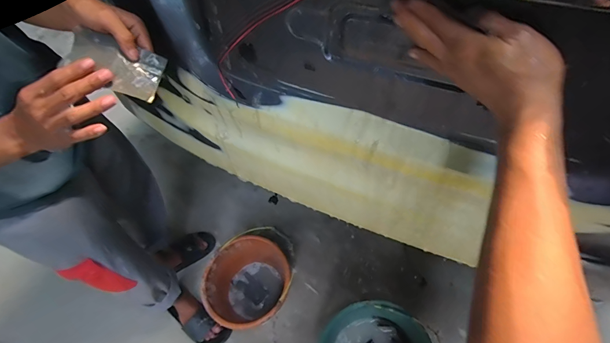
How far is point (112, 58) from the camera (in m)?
0.426
